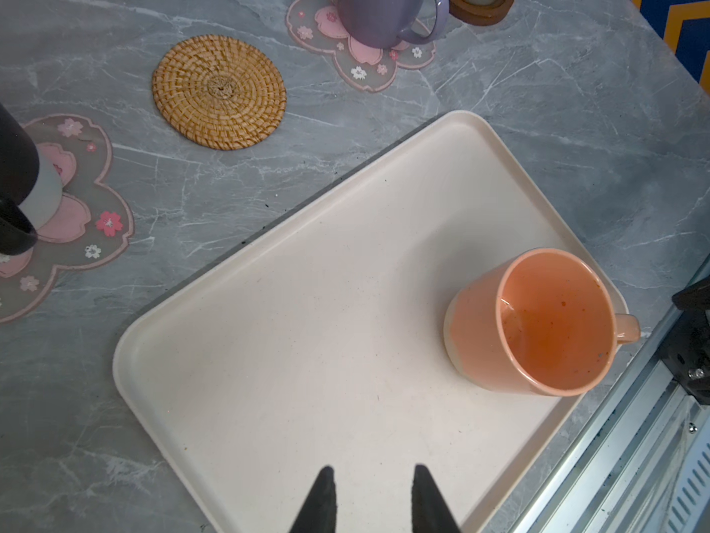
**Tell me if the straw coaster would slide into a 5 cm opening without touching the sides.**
no

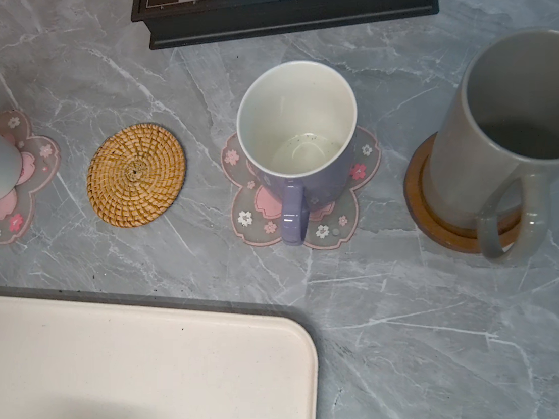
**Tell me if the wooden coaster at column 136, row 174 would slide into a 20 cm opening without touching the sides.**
yes

